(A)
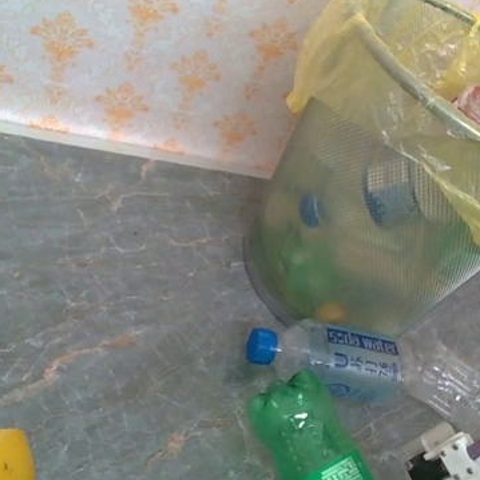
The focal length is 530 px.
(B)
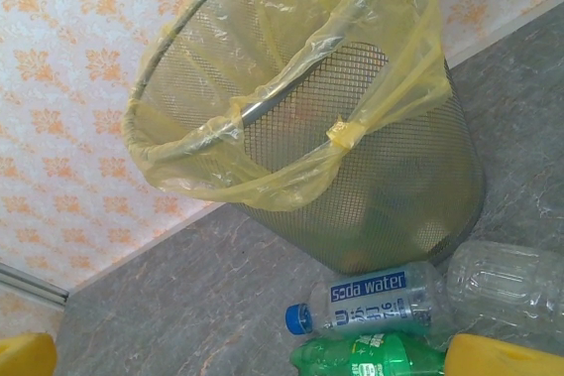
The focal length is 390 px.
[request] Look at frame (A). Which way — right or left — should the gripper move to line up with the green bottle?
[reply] right
